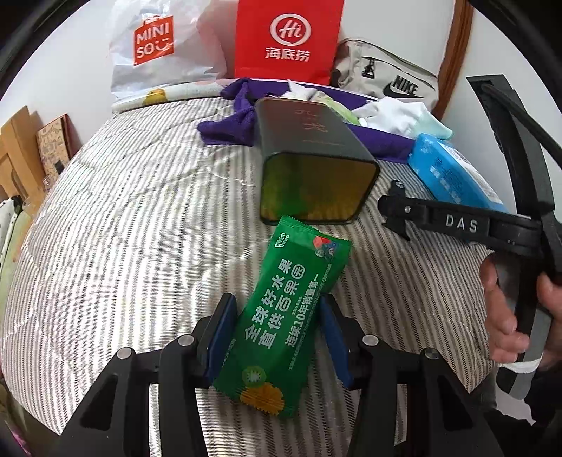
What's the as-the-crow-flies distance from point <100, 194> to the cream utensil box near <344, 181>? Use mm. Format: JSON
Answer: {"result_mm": null}
Kindly provide the distance between point <321, 264> and point <226, 415>. Use mm. Format: JSON
Answer: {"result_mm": 109}
Find a dark tin. Give the pixel, then the depth in mm. Format: JSON
Answer: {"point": [313, 165], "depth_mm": 123}
